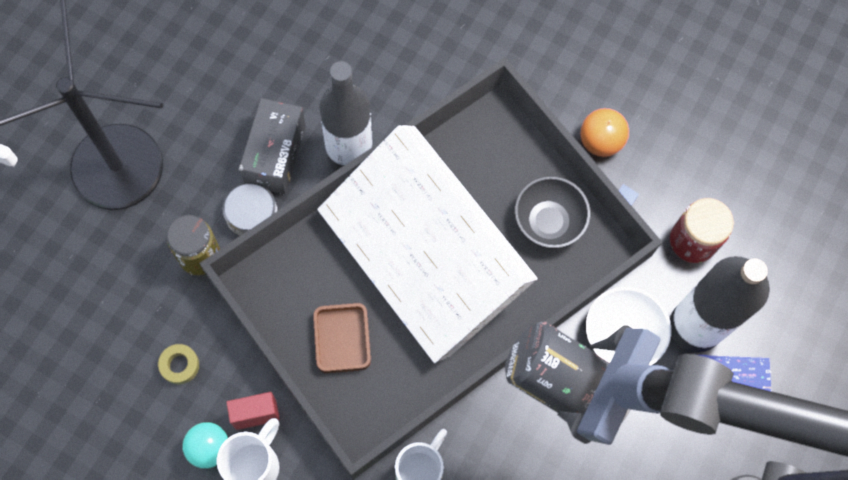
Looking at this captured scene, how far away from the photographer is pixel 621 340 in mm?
1308

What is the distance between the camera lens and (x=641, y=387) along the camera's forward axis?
1199mm

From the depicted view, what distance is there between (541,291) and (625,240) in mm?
166

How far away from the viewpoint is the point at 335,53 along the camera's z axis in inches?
74.98

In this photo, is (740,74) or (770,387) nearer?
(770,387)

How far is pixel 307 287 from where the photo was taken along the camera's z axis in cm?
176.9

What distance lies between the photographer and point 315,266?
1.78m

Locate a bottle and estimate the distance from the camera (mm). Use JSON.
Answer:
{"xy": [345, 118], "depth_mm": 1643}

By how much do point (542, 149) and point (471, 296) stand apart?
1.093 feet

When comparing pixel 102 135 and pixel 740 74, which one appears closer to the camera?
pixel 102 135

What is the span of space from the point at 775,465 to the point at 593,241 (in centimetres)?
47.2

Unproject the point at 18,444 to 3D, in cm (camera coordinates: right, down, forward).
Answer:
(-61.8, 31.2, 168.4)

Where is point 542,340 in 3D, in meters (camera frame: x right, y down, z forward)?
(0.144, 0.122, 1.345)

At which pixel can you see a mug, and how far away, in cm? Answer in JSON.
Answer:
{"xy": [421, 461], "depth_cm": 168.6}

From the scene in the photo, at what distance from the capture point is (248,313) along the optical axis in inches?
69.03

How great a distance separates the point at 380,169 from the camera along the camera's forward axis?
1.71 m

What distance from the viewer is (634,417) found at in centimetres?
171.8

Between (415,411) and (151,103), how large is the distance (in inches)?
24.25

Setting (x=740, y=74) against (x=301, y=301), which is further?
(x=740, y=74)
